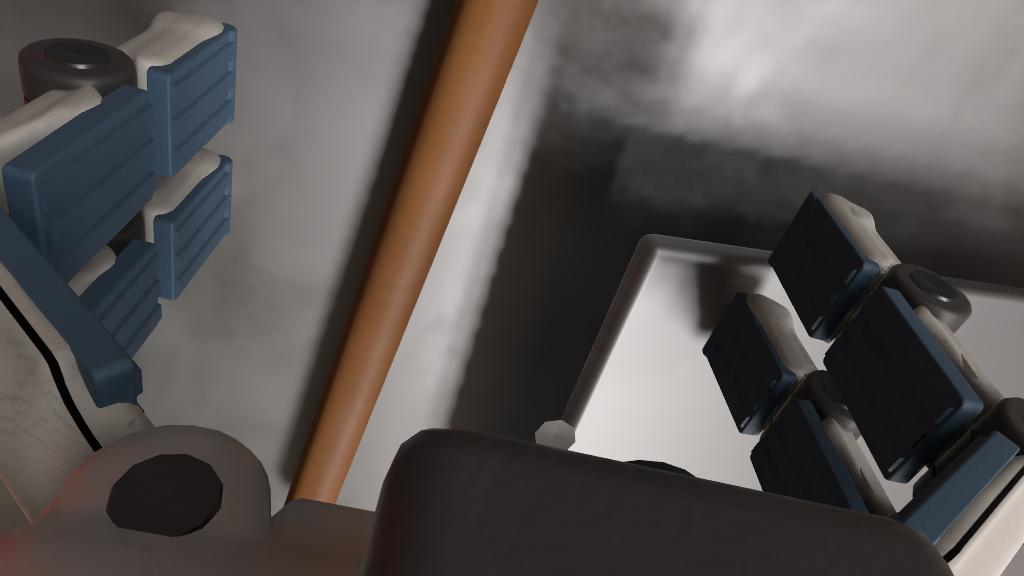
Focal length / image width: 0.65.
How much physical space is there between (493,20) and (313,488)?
0.556 feet

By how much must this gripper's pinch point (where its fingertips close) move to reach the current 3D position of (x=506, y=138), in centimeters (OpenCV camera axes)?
(-0.1, -2.4, 3.5)

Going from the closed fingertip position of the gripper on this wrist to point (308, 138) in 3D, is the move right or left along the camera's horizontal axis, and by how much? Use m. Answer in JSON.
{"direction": "left", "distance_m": 0.053}

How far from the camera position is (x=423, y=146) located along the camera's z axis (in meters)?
0.166

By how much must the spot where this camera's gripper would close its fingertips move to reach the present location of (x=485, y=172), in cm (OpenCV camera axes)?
(-0.7, -1.5, 4.0)

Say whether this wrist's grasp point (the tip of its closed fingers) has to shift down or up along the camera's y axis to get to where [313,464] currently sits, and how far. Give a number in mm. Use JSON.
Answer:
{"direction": "down", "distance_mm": 78}

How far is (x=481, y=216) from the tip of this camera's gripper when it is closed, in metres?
0.050

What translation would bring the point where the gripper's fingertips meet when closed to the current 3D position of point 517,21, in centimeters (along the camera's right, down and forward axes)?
(0.2, -4.2, 0.1)

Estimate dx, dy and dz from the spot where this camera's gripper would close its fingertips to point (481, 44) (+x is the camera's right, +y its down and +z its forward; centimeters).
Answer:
(-0.6, -3.7, 0.1)

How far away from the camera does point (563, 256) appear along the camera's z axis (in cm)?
21.0

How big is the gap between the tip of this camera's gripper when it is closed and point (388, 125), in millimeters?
50

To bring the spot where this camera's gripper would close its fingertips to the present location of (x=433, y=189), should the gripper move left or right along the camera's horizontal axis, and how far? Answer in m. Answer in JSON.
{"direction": "left", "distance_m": 0.020}

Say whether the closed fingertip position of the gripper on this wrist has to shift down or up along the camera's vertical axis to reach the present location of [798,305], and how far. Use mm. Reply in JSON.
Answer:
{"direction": "down", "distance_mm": 21}

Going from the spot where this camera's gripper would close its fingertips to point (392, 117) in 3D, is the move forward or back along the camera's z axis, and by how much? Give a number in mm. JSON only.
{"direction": "forward", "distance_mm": 27}

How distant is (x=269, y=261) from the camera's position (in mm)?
197

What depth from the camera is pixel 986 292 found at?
0.590ft

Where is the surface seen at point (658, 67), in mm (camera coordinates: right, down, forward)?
(39, -58, 177)

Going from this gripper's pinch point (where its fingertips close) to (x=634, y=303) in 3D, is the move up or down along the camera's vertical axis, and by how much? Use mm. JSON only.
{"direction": "down", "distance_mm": 21}
